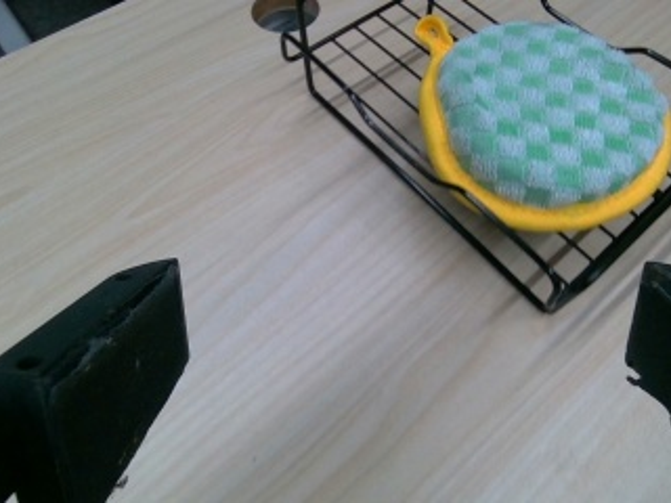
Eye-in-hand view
Q: How far does pixel (445,390) lie from the point of view of this shot? Measure in centimeters. Just the number.
A: 20.9
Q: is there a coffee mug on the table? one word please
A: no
Q: Give the depth of pixel (210,363) relative to the camera. Measure in centimeters. Just the number.
A: 22.1
Q: distance from camera to the point at (550,116)? Measure in centimeters. Just the number.
A: 19.9
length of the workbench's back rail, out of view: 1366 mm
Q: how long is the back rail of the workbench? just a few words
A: 1366 mm
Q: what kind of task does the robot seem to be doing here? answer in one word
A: grasping
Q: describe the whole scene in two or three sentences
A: a black wire rack sits on a light wood-grain surface, holding a round padded item with a checkered top and a yellow rim with a loop. two dark gripper fingers show at the left and right edges, and there's a round hole in the surface near the top.
